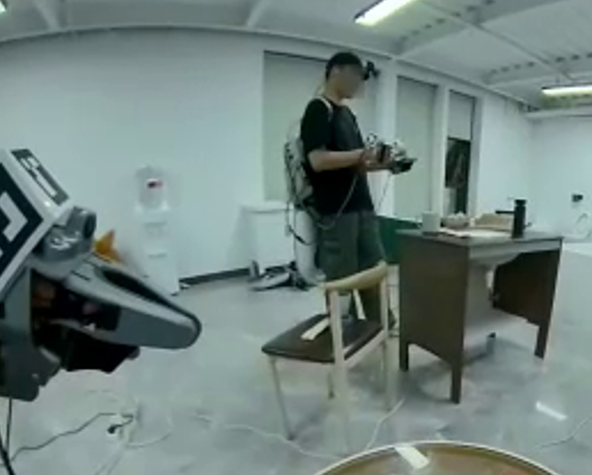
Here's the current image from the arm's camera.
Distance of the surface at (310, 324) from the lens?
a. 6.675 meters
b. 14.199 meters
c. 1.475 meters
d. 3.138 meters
c.
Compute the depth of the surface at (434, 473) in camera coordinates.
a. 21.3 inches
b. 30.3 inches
a.
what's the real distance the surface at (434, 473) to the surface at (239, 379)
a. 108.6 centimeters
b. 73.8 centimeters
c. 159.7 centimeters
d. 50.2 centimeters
c.
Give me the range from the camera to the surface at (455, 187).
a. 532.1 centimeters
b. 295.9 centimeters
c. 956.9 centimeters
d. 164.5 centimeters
a.
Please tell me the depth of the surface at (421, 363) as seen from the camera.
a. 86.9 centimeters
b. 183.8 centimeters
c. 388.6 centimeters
b.
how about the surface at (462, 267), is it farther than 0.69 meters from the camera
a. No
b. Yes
b.
